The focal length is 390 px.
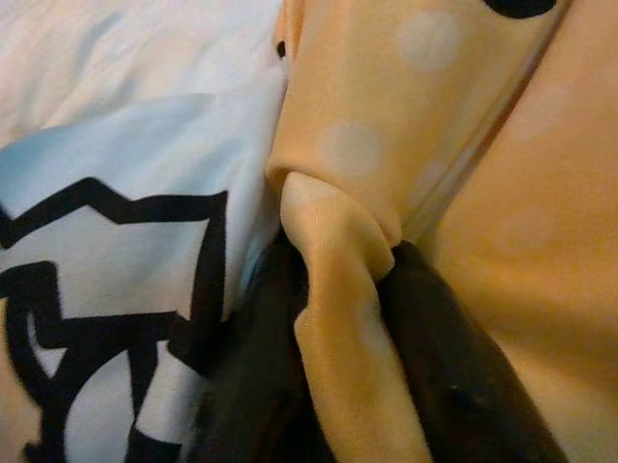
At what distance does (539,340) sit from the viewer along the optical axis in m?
0.071

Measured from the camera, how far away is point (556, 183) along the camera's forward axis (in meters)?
0.075

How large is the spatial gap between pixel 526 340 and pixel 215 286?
0.058 m

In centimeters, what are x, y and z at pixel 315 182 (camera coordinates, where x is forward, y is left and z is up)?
(7.4, -0.1, 0.9)

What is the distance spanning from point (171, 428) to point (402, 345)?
0.130 feet

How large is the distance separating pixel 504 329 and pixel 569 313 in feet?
0.038

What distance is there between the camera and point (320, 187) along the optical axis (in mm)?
73

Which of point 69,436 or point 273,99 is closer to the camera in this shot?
point 69,436

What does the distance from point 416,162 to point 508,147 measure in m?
0.020

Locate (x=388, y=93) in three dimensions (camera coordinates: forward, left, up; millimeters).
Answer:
(76, -15, 26)

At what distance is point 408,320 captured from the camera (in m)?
0.064

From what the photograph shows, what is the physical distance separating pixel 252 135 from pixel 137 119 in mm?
28

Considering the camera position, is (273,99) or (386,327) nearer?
(386,327)

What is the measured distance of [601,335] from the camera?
66 millimetres

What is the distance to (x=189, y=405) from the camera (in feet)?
0.213

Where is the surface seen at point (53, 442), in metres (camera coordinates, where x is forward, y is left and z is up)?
(0.068, 0.044, -0.037)

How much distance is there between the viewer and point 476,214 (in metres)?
0.083

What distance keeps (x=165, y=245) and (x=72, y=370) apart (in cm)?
2.7

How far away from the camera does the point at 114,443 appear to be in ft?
0.218

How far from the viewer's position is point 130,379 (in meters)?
0.069
